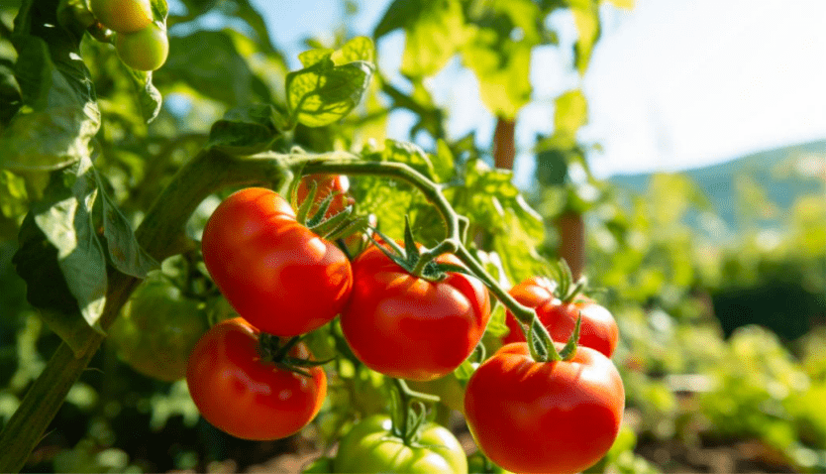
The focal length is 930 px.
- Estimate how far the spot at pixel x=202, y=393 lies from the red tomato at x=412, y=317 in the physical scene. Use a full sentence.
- A string stretched from the red tomato at x=412, y=317 to the spot at pixel x=202, y=393 would measure 13.6 cm.
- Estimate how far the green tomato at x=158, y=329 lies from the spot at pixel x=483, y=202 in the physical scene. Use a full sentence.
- A string stretched from the spot at pixel x=483, y=202 to the green tomato at x=158, y=329 would measure 23.2 cm.
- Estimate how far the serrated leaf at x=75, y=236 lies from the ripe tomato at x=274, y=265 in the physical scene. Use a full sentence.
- A string stretched from the ripe tomato at x=274, y=265 to the serrated leaf at x=75, y=236 would measure 9.4 cm.
